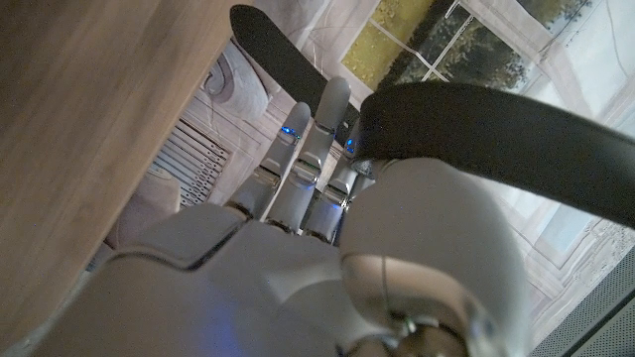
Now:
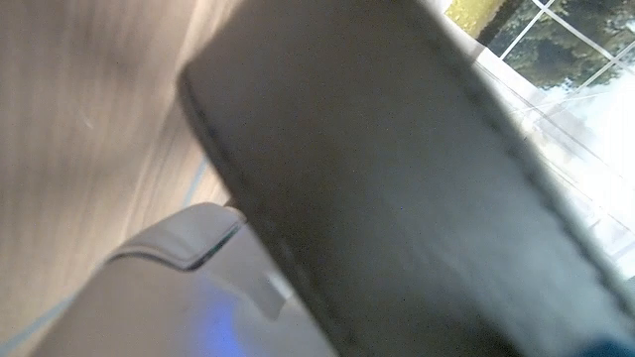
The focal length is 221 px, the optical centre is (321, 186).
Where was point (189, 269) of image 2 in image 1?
on the gripper
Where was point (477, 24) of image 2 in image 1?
[374, 76]
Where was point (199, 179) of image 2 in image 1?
out of view
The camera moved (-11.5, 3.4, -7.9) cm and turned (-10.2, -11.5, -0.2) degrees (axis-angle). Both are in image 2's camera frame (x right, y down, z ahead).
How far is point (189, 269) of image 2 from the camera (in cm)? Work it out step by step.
Match in image 1: it moves with the camera, so can't triangulate
Depth by eye ≈ 5.6 cm
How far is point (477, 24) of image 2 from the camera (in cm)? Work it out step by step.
Match in image 1: (374, 76)
Lens distortion: small, but non-square pixels can throw off triangulation
Depth by eye ≈ 38.0 cm
